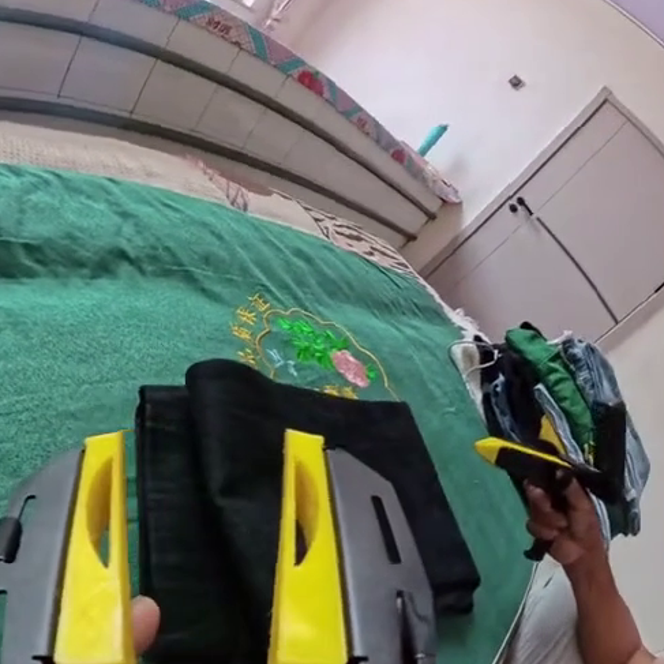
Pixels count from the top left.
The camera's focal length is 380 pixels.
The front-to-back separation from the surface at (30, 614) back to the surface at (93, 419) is 19 cm.
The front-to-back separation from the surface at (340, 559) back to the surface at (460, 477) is 53 cm.
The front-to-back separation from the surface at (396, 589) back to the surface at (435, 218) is 283 cm.
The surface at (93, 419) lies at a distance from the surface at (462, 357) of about 92 cm.
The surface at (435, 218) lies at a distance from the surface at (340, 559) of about 307 cm.
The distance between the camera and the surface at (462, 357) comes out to 99 cm.
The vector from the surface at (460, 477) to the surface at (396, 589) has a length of 60 cm.
